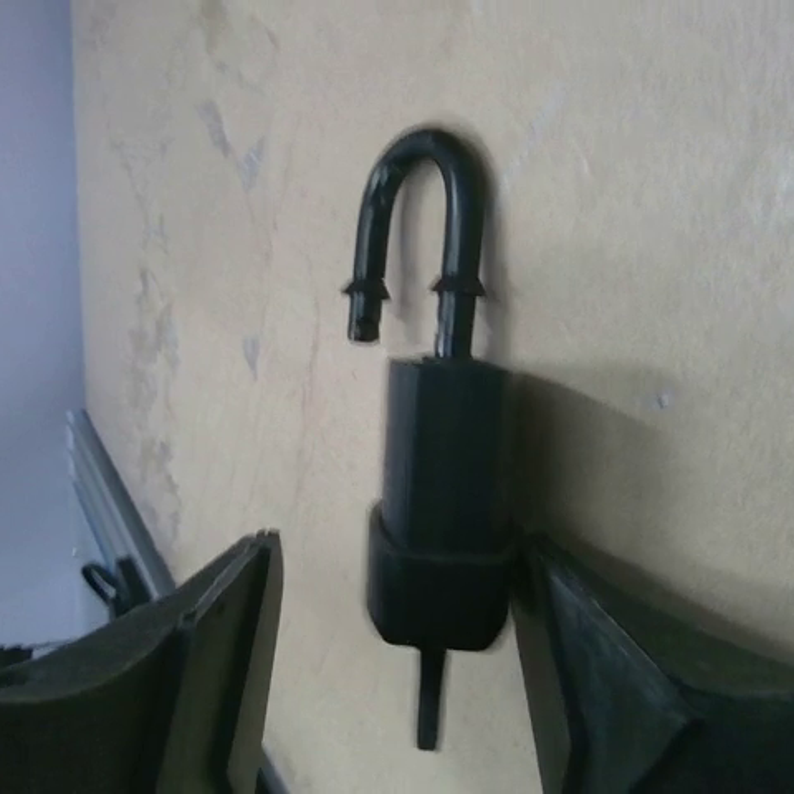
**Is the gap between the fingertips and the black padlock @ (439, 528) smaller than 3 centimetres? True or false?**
True

